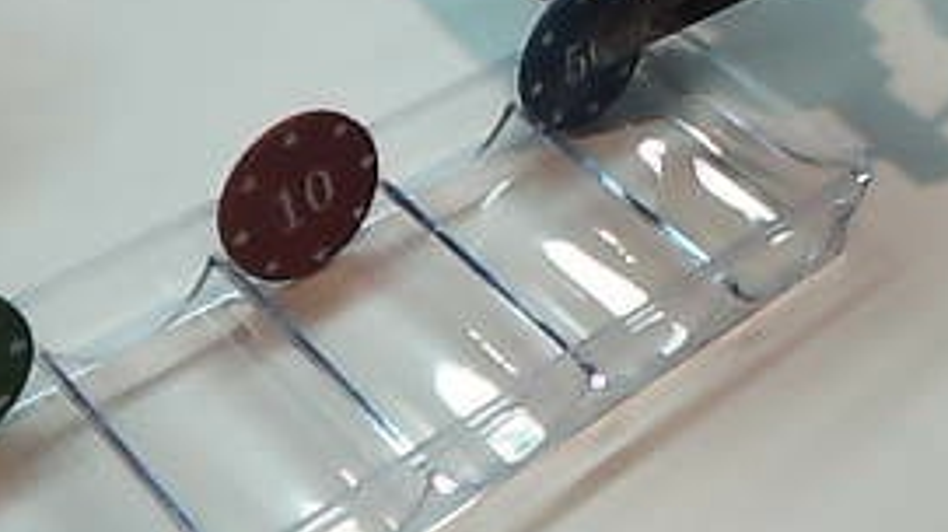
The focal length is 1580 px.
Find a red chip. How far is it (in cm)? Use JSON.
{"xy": [299, 190], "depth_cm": 31.5}
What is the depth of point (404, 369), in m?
0.318
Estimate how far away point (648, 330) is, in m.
0.333
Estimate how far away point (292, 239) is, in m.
0.321
